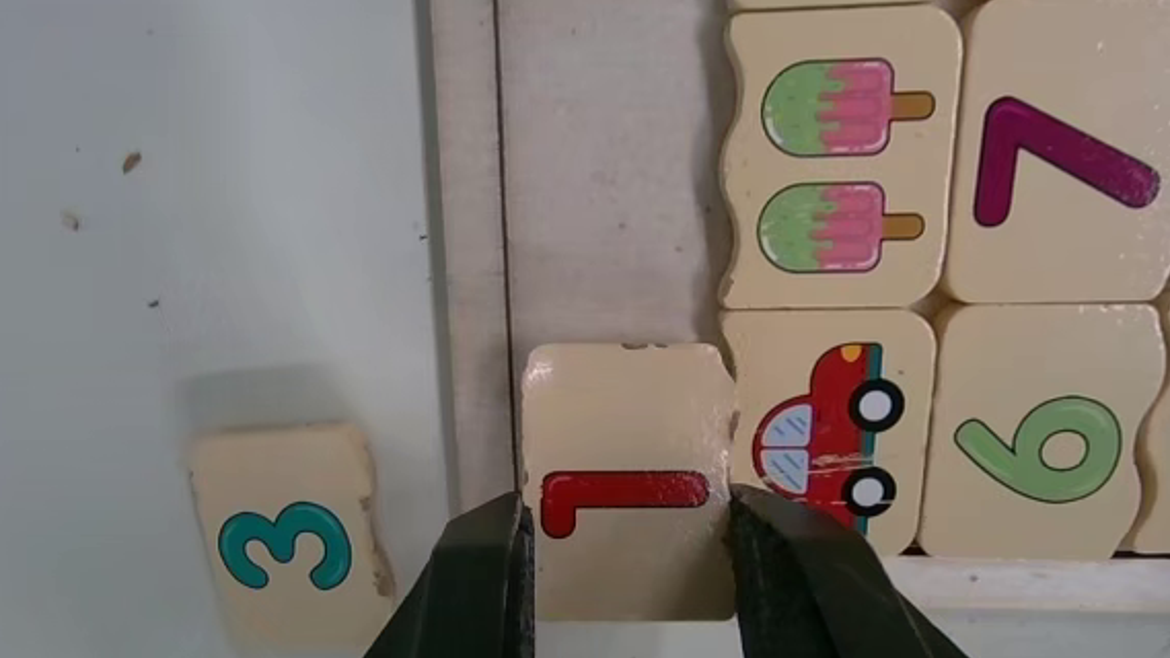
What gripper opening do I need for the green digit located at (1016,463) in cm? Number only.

1.8

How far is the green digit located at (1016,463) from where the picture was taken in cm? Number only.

10.7

